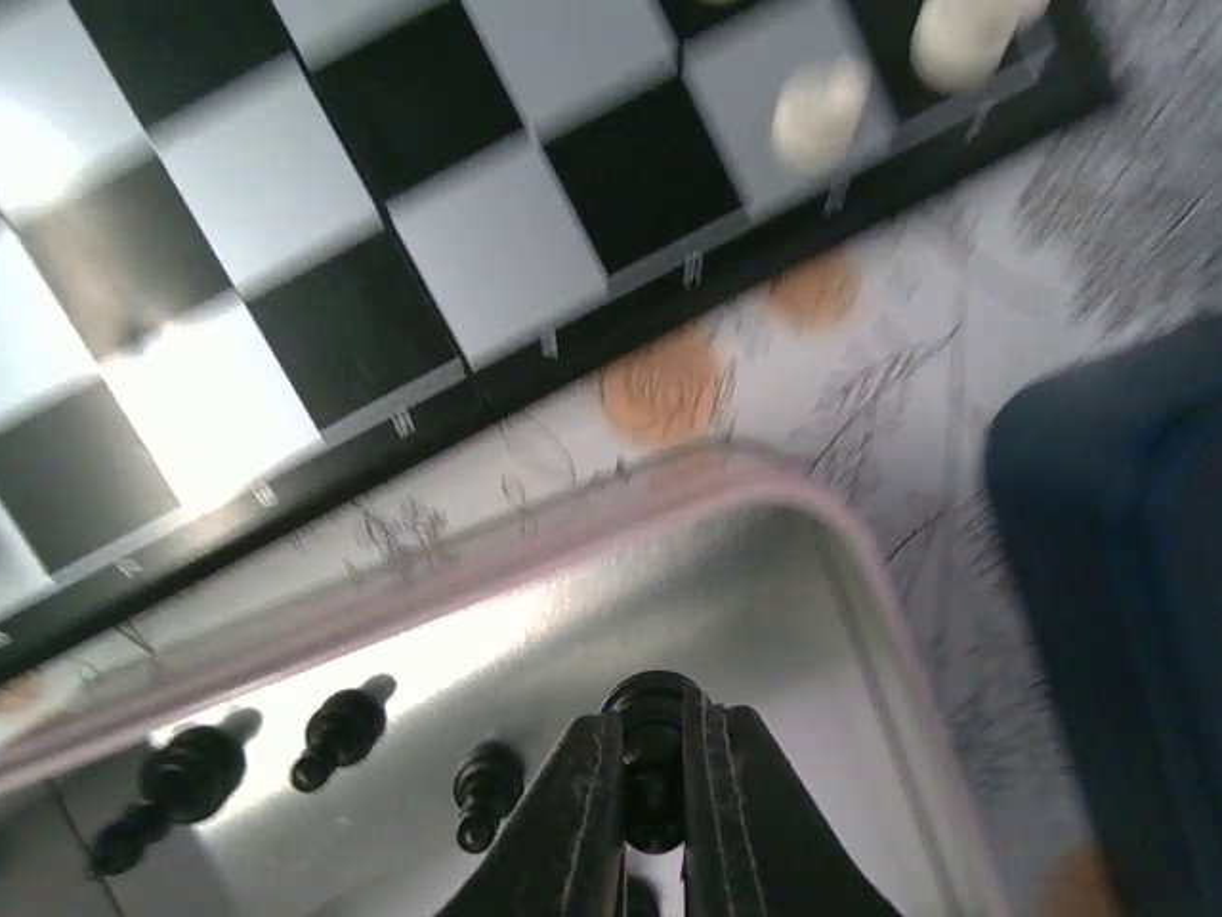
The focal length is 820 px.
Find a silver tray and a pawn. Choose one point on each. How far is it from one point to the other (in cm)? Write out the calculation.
Silver tray: pixel (699, 572), depth ≈ 18.3 cm
Pawn: pixel (346, 726), depth ≈ 17.8 cm
Gap in the image plane ≈ 8.4 cm
Depth gap = 18.3 − 17.8 = 0.5 cm
Straight-line distance = √(gap in the image plane² + depth gap²) = √(8.4² + 0.5²) = 8.4 cm
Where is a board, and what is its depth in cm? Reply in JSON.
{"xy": [251, 234], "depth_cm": 15.7}
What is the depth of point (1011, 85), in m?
0.16
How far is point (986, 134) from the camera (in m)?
0.16
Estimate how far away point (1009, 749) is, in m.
0.20
